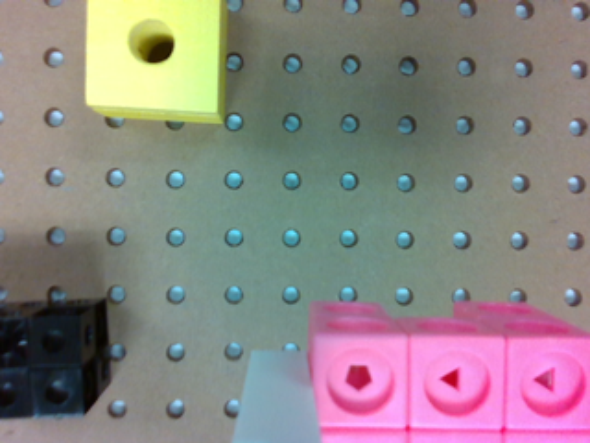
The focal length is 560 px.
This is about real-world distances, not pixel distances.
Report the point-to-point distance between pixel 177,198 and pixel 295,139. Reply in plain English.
The direct distance between pixel 177,198 and pixel 295,139 works out to 5.8 centimetres.
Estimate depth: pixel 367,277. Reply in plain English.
Seen from the camera, pixel 367,277 lies at a depth of 25.2 centimetres.
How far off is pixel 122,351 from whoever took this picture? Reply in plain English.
Pixel 122,351 has a depth from the camera of 25.0 centimetres.
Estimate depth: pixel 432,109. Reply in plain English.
Pixel 432,109 sits 25.0 centimetres from the camera.
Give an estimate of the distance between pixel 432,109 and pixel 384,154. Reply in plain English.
The distance separating pixel 432,109 and pixel 384,154 is roughly 2.9 centimetres.
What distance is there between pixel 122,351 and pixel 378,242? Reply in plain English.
The 3D distance between pixel 122,351 and pixel 378,242 comes to 12.3 centimetres.
